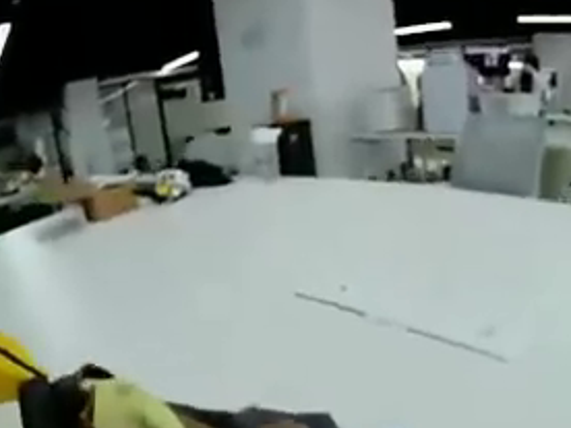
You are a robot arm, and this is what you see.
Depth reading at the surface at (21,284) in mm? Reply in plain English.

The distance from the camera to the surface at (21,284) is 824 mm.

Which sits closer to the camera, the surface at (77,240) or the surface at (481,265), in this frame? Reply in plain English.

In the depth comparison of the surface at (77,240) and the surface at (481,265), the closer one is the surface at (481,265).

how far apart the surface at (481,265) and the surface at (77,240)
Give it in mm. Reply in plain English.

The vector from the surface at (481,265) to the surface at (77,240) has a length of 992 mm.

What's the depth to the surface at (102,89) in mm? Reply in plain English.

The distance between the lens and the surface at (102,89) is 5646 mm.

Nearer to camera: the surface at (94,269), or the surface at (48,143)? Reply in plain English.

For the surface at (94,269) versus the surface at (48,143), closer to the camera is the surface at (94,269).

